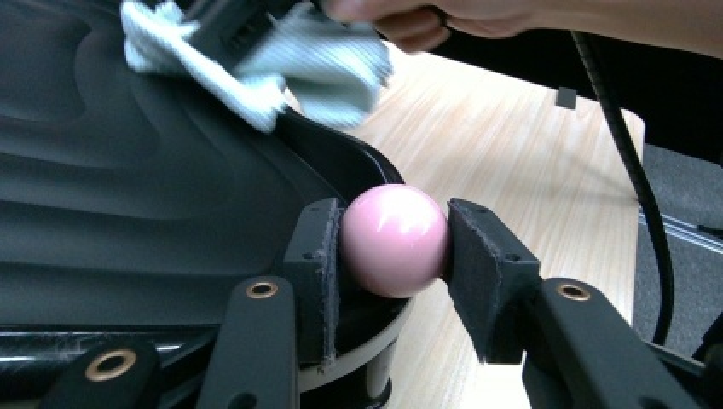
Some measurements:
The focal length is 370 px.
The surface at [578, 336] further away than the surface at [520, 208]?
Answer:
No
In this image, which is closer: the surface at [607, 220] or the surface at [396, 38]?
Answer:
The surface at [396, 38]
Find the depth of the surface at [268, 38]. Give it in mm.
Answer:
Around 172 mm
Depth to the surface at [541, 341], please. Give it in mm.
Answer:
Around 66 mm
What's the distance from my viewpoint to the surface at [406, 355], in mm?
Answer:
Around 214 mm
